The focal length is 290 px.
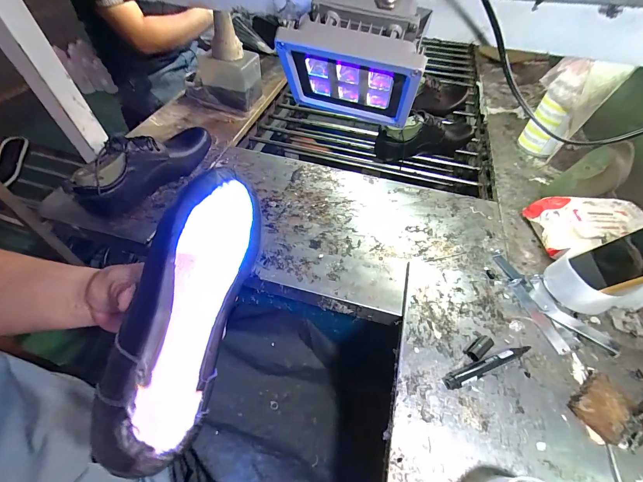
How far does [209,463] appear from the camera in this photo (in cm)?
38.2

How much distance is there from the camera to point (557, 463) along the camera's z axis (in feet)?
1.049

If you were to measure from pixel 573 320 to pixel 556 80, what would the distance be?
0.484 meters

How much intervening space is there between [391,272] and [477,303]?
130 millimetres

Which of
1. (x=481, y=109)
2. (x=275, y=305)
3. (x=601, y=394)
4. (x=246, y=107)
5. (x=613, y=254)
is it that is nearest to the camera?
(x=601, y=394)

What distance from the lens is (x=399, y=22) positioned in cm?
22.8

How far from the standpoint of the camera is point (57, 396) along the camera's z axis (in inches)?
11.68

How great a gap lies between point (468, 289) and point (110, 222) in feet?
1.947

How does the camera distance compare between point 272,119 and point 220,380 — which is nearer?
point 220,380

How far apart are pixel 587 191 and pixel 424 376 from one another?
46.3cm

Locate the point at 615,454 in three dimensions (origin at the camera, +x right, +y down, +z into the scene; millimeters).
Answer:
(331, 240, 331)

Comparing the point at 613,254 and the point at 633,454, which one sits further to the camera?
the point at 613,254

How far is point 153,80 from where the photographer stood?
41.20 inches

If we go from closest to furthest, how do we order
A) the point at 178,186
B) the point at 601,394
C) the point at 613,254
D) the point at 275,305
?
1. the point at 601,394
2. the point at 613,254
3. the point at 178,186
4. the point at 275,305

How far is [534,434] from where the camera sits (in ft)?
1.101

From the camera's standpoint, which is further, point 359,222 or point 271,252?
point 359,222

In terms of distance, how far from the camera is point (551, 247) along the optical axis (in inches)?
18.78

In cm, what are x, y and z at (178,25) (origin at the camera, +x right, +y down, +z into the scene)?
(-47.6, -71.7, 97.9)

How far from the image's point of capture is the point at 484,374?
36.6 centimetres

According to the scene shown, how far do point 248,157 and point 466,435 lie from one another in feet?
2.022

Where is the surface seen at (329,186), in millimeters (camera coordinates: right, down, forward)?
(17, -110, 593)

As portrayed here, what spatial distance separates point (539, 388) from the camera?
14.48 inches

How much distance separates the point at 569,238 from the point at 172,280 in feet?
1.849
